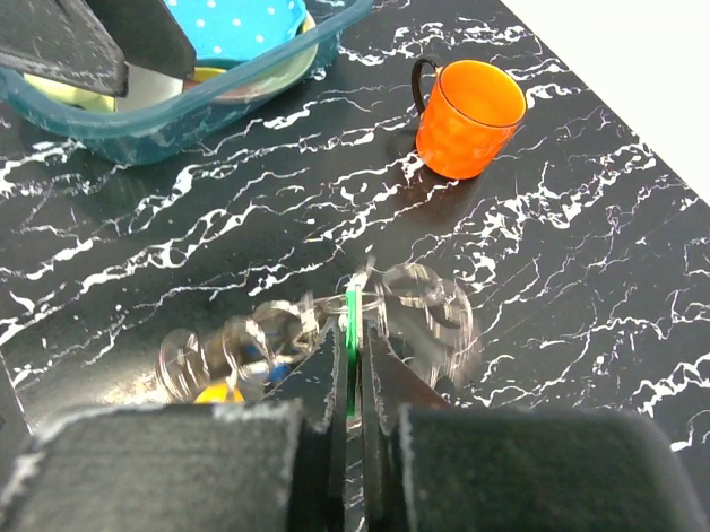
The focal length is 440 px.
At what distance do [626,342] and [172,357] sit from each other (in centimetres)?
40.8

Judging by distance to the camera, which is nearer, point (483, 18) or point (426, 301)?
point (426, 301)

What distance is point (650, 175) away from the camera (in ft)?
1.75

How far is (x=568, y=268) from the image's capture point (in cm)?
44.5

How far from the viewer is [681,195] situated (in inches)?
20.74

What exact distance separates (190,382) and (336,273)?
148 mm

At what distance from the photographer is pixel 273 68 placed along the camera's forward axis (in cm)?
39.0

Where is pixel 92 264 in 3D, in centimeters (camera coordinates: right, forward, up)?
(-21.3, 35.7, 0.1)

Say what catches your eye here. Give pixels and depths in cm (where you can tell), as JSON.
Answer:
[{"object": "green key", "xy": [353, 308]}, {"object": "yellow key", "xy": [221, 391], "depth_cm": 33.2}]

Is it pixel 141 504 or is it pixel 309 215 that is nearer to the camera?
pixel 141 504

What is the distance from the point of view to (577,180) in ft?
1.65

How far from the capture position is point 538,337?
0.40 m

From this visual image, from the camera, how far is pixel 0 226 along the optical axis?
357 millimetres

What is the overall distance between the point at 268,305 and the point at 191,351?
69 millimetres

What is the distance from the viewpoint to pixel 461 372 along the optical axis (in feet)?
1.23

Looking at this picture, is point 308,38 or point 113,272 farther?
point 308,38

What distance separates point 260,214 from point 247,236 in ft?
0.09

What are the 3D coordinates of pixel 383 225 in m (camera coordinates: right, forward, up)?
(0.028, 0.427, 0.039)
